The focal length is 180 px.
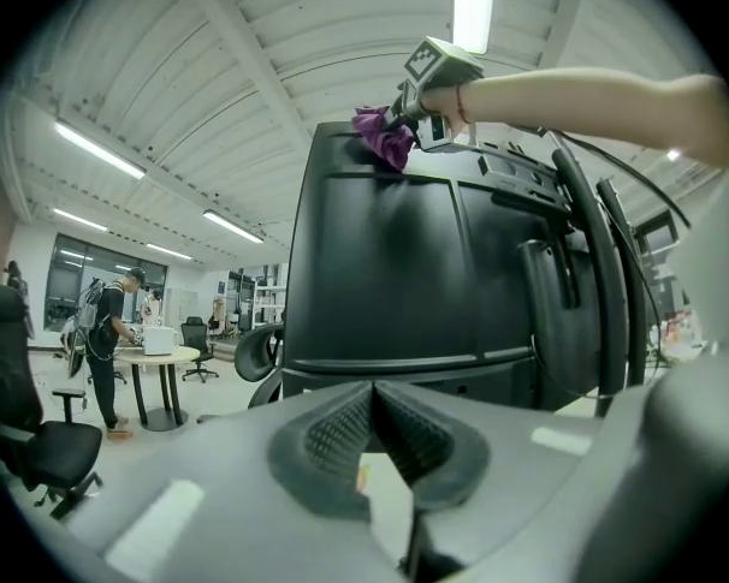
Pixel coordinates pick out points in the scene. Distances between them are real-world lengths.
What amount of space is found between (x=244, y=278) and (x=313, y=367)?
4.626 metres

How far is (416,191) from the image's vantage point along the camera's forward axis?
29.3 centimetres

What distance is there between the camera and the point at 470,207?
290 mm

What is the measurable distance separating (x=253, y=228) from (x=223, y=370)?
284.5 cm

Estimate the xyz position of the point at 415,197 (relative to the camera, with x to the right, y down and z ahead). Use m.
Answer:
(0.089, -0.164, 0.290)

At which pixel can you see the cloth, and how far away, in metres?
(381,135), 0.265 metres

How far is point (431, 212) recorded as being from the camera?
0.284 m

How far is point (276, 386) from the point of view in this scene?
418 millimetres

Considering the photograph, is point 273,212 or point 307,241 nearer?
point 307,241

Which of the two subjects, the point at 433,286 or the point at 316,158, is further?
the point at 316,158

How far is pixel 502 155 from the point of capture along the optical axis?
0.218 meters

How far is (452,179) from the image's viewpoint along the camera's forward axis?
302 mm

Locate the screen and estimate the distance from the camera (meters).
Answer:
(377,273), 0.263 meters

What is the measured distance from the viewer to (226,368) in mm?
3077

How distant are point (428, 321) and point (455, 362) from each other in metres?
0.070

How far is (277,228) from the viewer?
122.80 inches

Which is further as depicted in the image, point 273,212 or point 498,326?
point 273,212

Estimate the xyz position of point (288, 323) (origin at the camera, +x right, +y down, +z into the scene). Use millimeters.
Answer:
(-115, 49, 260)

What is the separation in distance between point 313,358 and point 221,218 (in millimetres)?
2826
